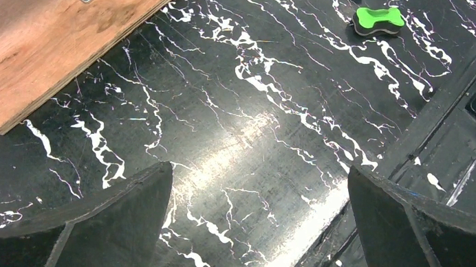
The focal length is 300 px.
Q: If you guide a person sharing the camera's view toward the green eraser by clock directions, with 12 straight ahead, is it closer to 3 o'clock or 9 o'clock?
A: 3 o'clock
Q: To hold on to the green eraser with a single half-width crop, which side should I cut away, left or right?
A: Left
